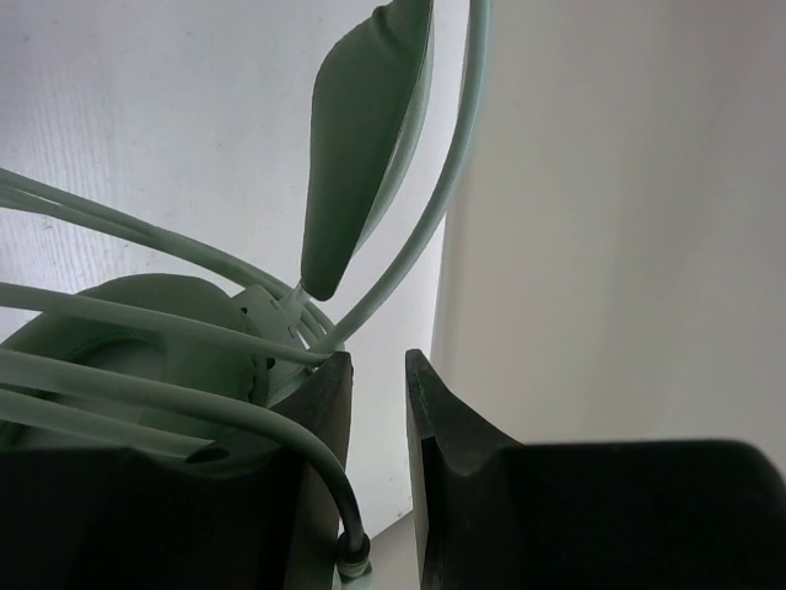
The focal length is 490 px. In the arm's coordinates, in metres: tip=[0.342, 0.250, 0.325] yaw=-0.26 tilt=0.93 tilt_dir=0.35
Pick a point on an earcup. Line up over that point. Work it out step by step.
Earcup: at (203, 365)
Where the gripper would land: (323, 336)
Offset right in the picture ≈ -0.044 m
Offset up in the picture ≈ 0.008 m (measured in the arm's xy plane; from this camera angle, the point appears below the landing spot)
Picture right, in the arm's axes = (cos(yaw), sin(yaw)) = (cos(-0.26), sin(-0.26)) = (0.966, -0.257)
Picture up, in the arm's axes = (-sin(yaw), cos(yaw)) = (0.257, 0.966)
Move = offset right × picture right + offset up × picture up = -0.044 × (0.966, -0.257) + 0.008 × (0.257, 0.966) = (-0.040, 0.019) m
New position = tip + move = (0.342, 0.250) + (-0.040, 0.019) = (0.302, 0.269) m
Length of the move = √((-0.040)² + 0.019²) = 0.044 m
Already lined up (within 0.02 m)? 0.044 ≥ 0.02, so no
